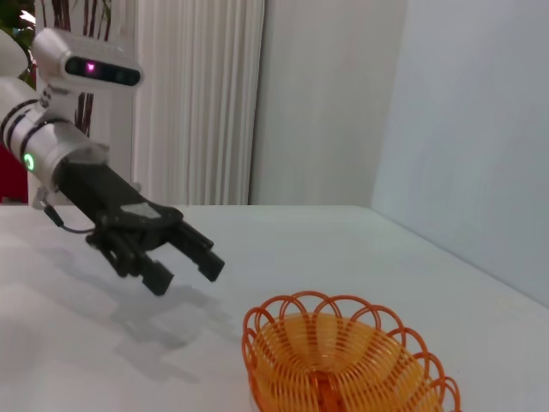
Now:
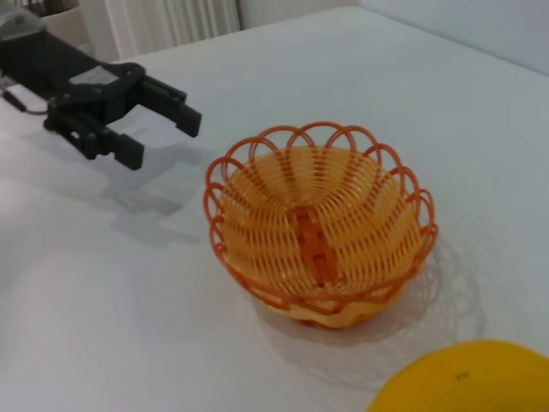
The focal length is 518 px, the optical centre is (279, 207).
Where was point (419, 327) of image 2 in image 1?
out of view
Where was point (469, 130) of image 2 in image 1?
[475, 337]
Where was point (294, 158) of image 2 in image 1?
[320, 324]
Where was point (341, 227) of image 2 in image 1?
[361, 399]
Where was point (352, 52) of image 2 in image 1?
[365, 246]
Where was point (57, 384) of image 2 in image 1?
out of view
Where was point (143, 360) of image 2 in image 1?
out of view
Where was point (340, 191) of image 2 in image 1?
[360, 365]
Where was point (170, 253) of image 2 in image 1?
[189, 390]
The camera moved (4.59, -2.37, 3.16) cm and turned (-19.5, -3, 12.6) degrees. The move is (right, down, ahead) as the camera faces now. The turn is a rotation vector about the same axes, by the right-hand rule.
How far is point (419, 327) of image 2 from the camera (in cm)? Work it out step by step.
Match in image 1: out of view, so can't triangulate
Depth by eye ≈ 27.1 cm
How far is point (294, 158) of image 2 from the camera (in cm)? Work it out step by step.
Match in image 1: (320, 324)
Lens distortion: small
Corrected for the turn = (320, 324) rotated by (19.5, 3, -12.6) degrees = (352, 132)
Disparity in x = 352 − 294 = 58 px
Pixels from centre = 352 − 279 = 73 px
Depth = (focal length × move right − pixels from centre × move ahead) ÷ disparity = (518 × 4.59 − 73 × 3.16) ÷ 58 = (2377.62 − 230.68) ÷ 58 = 2146.94 ÷ 58 = 37.0 cm
